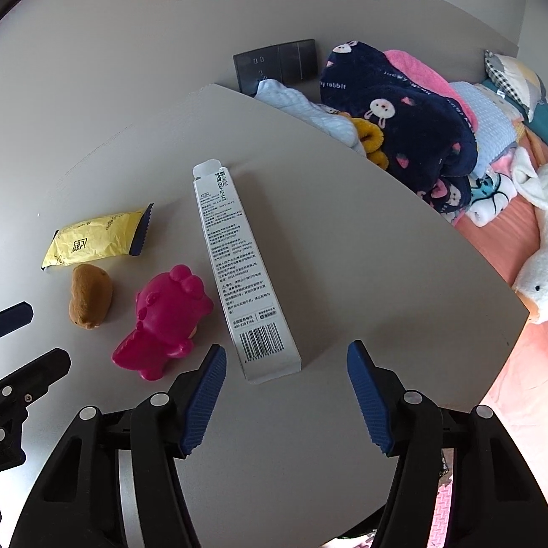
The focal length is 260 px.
Please work out how wide the long white carton is. I need it in centimetres. Leave out the unit. -> 2.7
Work out how far the wall socket is from the camera's viewpoint. I need it in centimetres. Leave out the unit. -> 32.8
i need the depth for the brown plush toy
I need it in centimetres. Leave out the unit. -> 13.5
